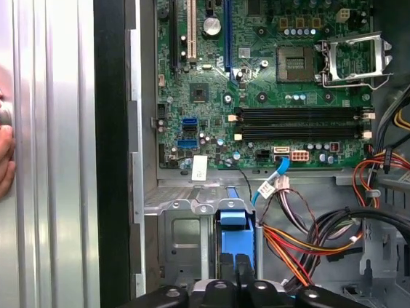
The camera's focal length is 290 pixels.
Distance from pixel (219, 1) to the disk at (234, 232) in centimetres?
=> Approx. 25.7 cm
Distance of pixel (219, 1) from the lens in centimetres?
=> Approx. 31.9 cm
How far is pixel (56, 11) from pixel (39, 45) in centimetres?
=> Approx. 4.5 cm
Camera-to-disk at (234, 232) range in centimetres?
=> Approx. 18.7 cm
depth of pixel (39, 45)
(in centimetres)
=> Approx. 35.4 cm
